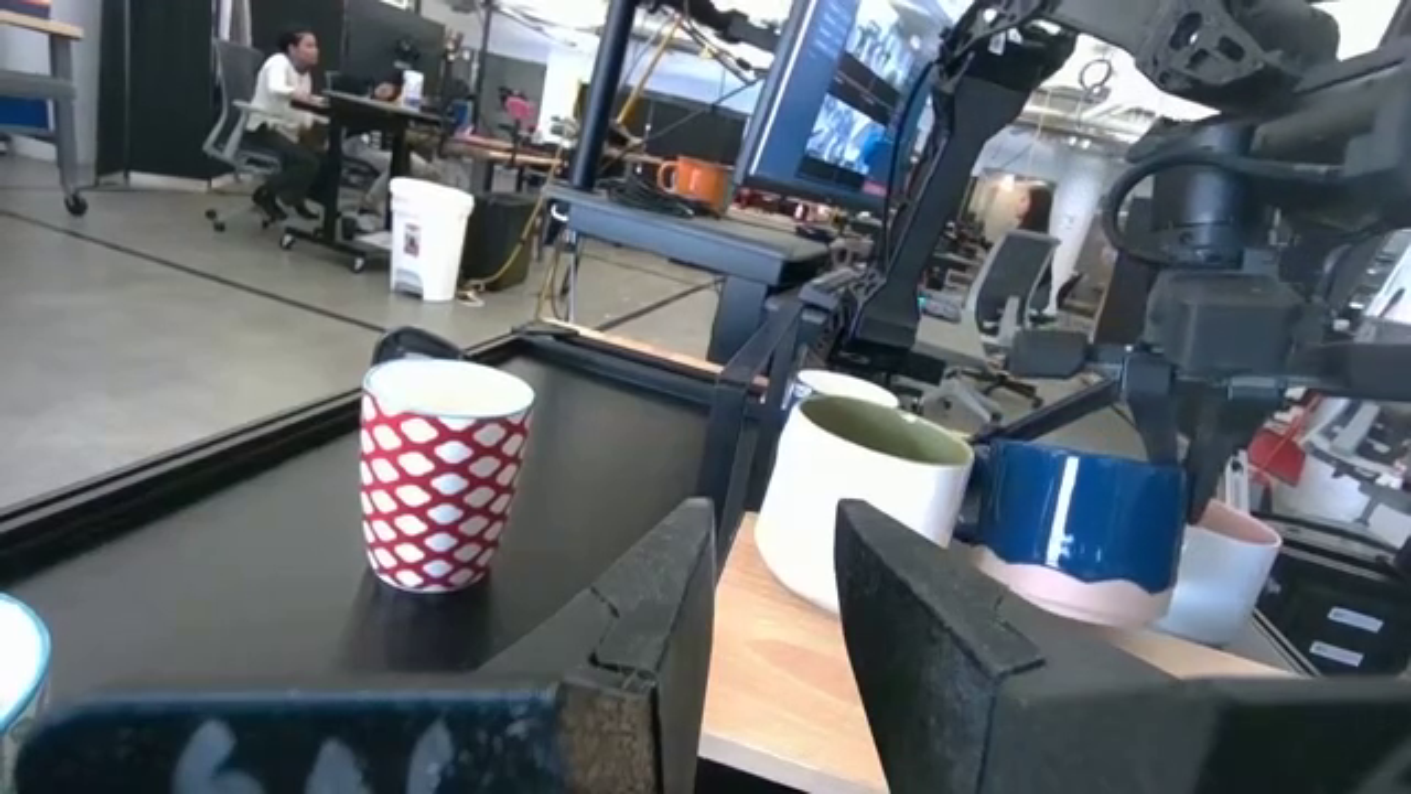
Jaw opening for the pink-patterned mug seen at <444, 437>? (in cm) I'd say 7.6 centimeters.
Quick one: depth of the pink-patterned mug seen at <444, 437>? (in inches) 13.5 inches, roughly.
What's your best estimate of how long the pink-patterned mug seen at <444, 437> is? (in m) Approximately 0.124 meters.
